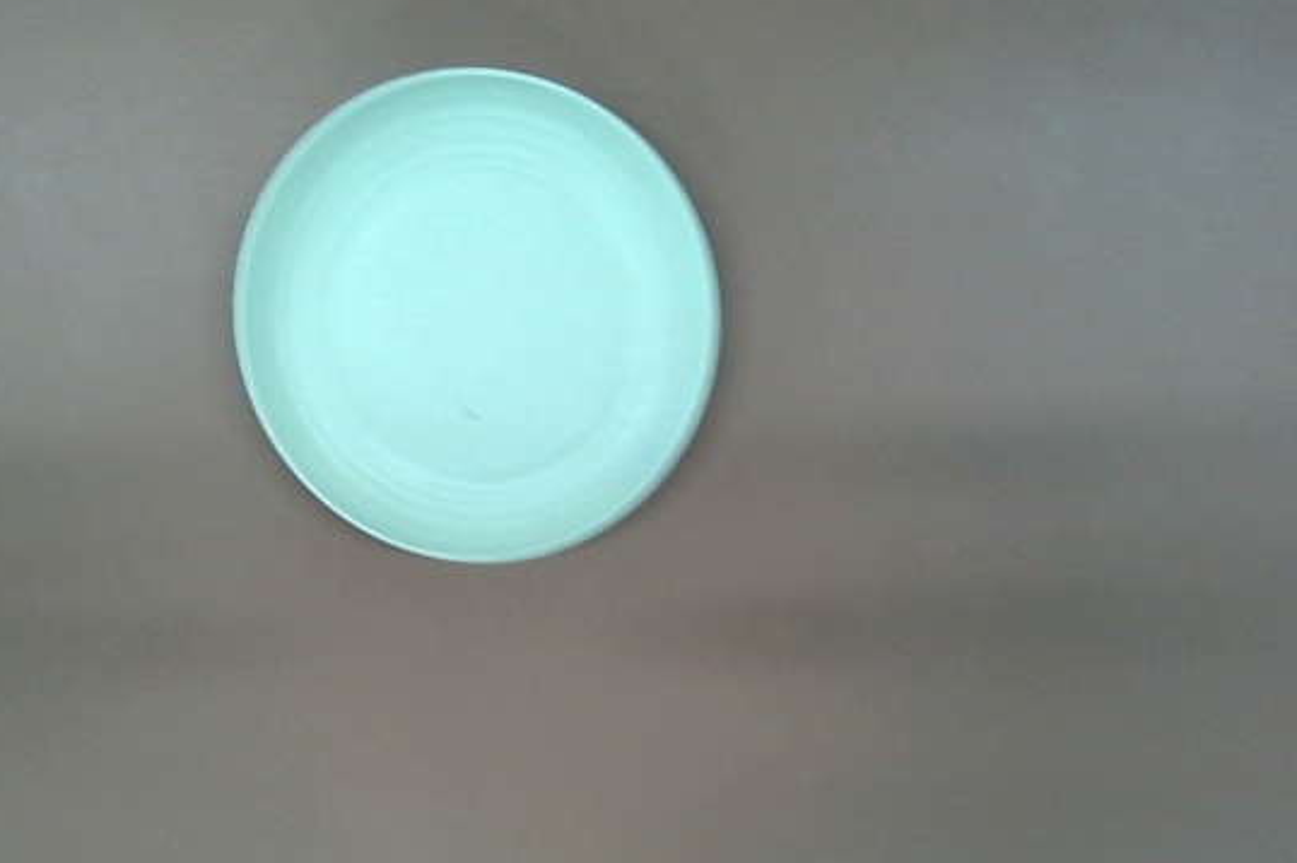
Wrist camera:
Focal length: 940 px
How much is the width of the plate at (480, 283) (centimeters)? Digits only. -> 22.8
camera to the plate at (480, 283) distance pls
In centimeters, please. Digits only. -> 45.1
